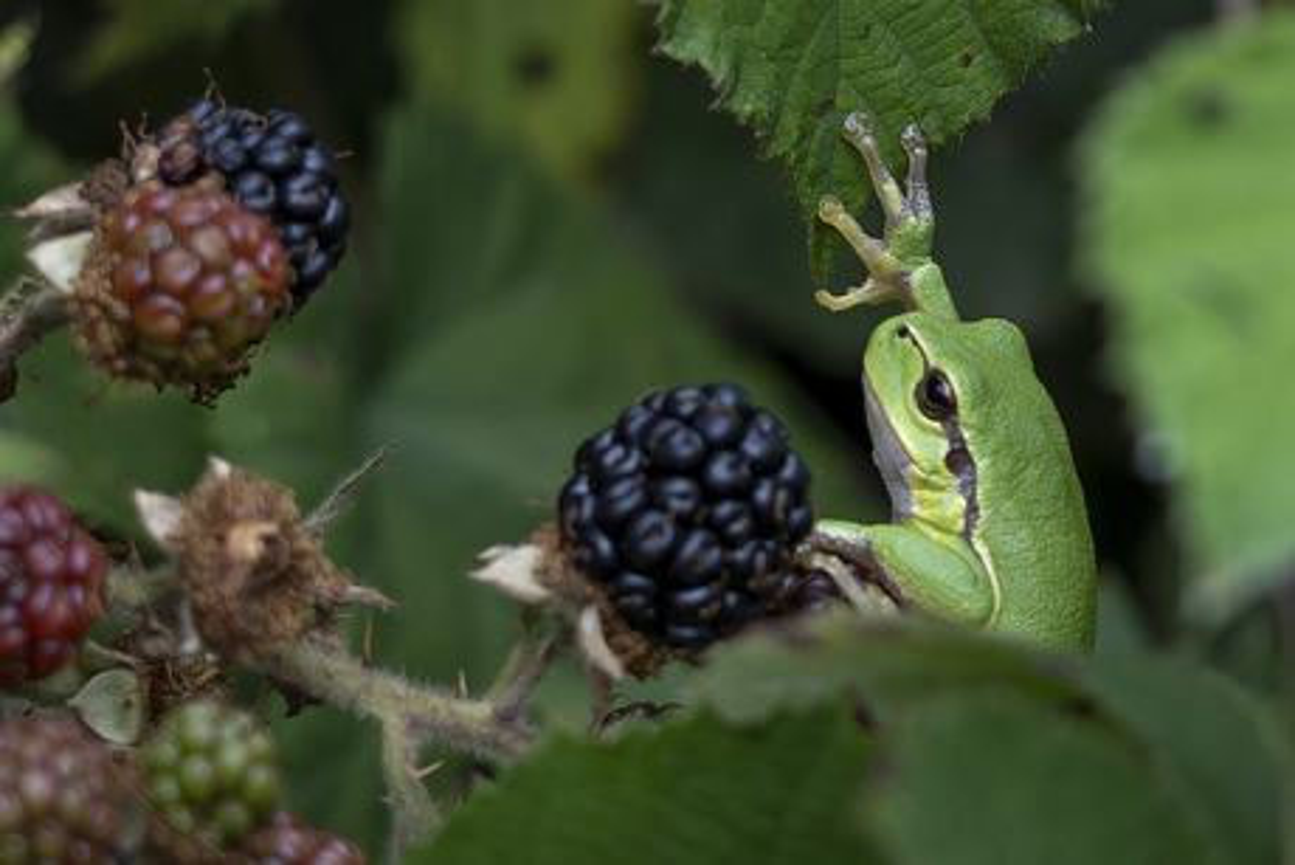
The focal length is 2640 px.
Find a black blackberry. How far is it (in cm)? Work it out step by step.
Pixel: (688, 514)
Edges: (648, 638), (730, 384)
Size in the image = sqrt((730 - 648)^2 + (638 - 384)^2) = 267 px
Actual size ≈ 1.8 cm
Depth = focal length * actual size / size in the image = 2640 * 1.8 / 267 = 17.8 cm
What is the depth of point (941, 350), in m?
0.231
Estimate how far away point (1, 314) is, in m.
0.178
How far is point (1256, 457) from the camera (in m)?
0.130
